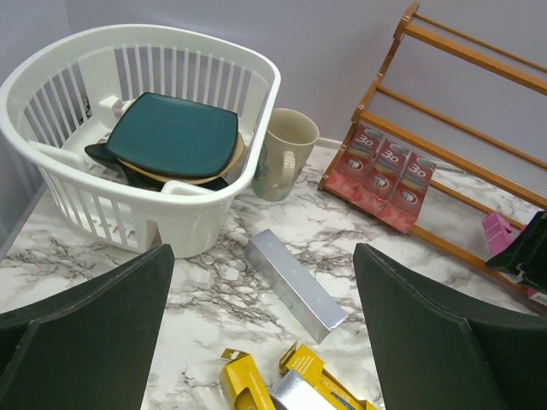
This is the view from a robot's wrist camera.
Depth check: which is nearer the camera, pixel (339,88) or pixel (258,374)? Return JSON. -> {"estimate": "pixel (258,374)"}
How far away from the viewer does pixel (302,277) sit (cm)? Return JSON. -> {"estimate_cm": 46.0}
Estimate the real-world distance between pixel (258,374) and pixel (302,277). I need it in cm. Return JSON. -> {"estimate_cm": 13.9}
How far off is pixel (485,160) from pixel (167,308) (cm)? Return JSON. -> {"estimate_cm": 56.5}
Say which is nearer to the lens: pixel (56,389) or pixel (485,160). Return JSON. -> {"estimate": "pixel (56,389)"}
